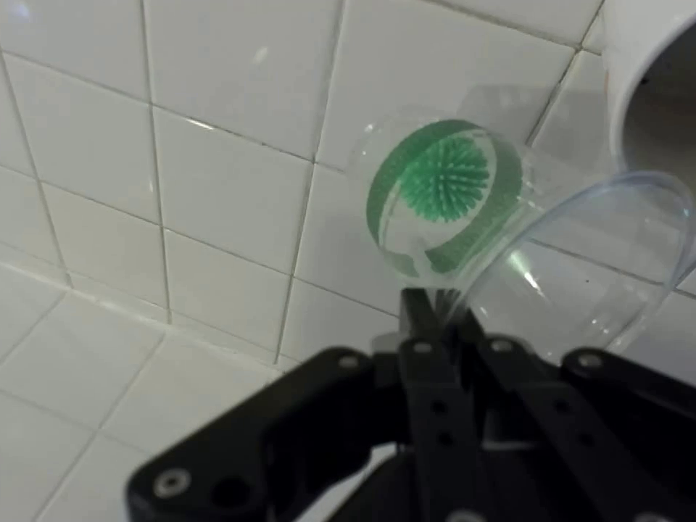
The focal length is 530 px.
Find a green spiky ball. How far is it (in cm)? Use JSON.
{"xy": [444, 178], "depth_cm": 17.5}
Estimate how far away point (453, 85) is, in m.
0.276
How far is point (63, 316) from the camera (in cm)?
53.1
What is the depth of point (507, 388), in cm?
10.7
